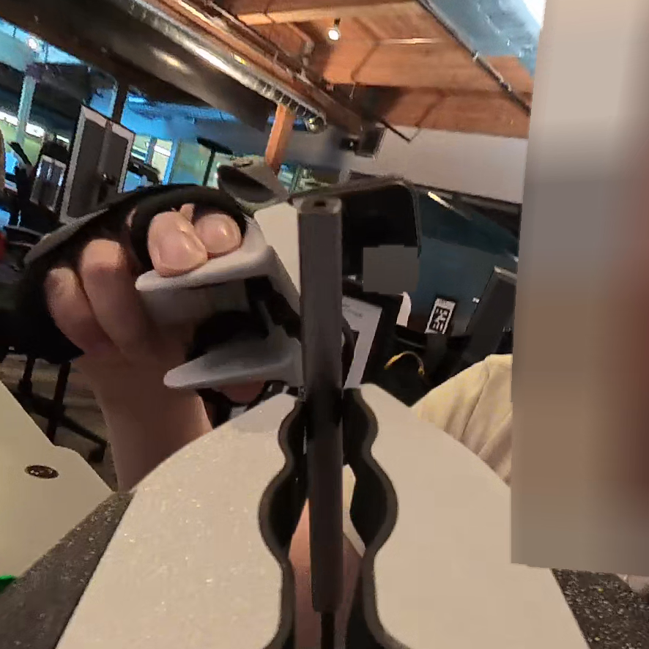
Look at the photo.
Operator: How far into the scene is the surface at x=89, y=188, counting from the camera? Tell me briefly.
Robot: Depth: 1788 millimeters.
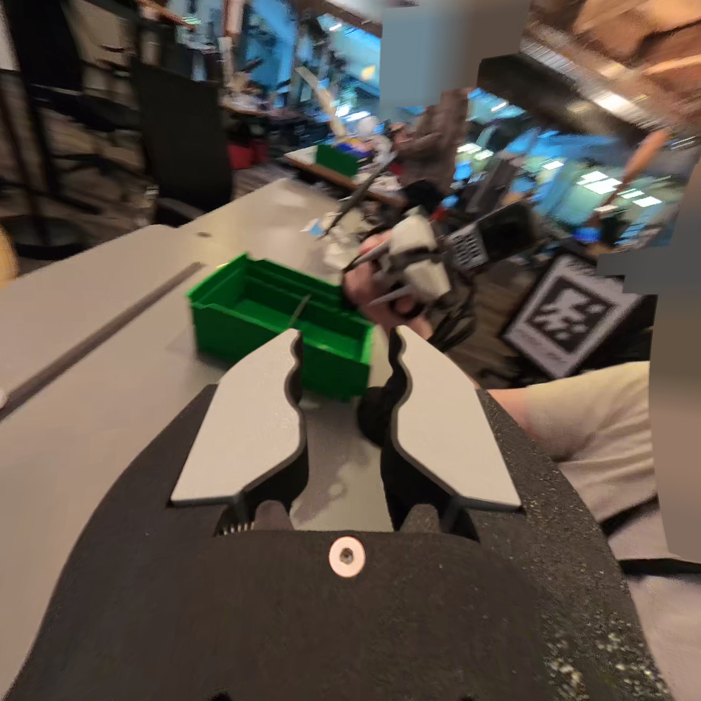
Operator: How far into the scene is the surface at x=39, y=279, counting from the camera? Tell me briefly.
Robot: Depth: 471 millimeters.
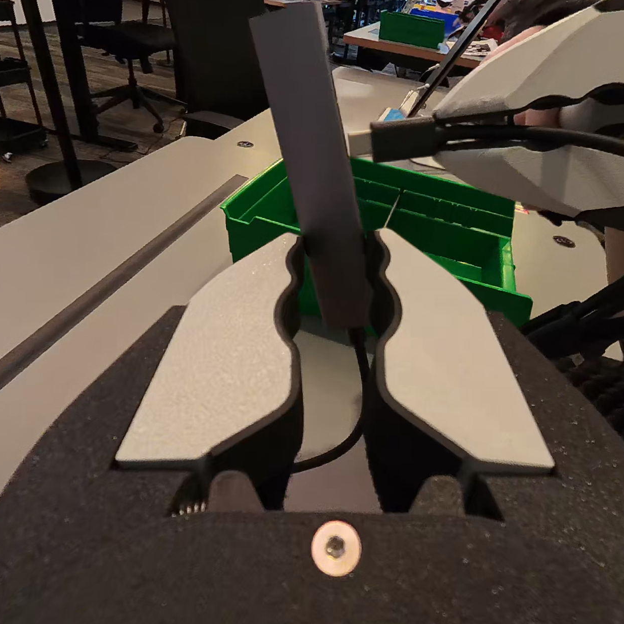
Operator: How far into the scene is the surface at x=380, y=97, counting from the camera? Tell me briefly.
Robot: Depth: 1308 millimeters.
